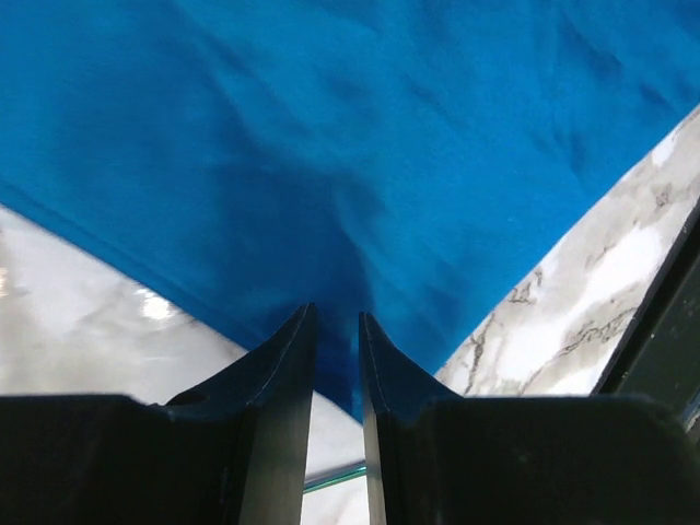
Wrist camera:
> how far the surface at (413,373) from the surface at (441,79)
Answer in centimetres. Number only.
9.4
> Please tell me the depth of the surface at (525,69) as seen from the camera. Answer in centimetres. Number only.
13.9
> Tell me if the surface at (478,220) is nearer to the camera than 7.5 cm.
No
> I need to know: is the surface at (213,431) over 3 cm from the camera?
Yes
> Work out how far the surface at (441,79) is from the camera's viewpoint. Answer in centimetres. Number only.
13.4
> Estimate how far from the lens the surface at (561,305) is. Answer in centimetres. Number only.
19.2
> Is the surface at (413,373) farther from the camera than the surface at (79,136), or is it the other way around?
surface at (79,136)
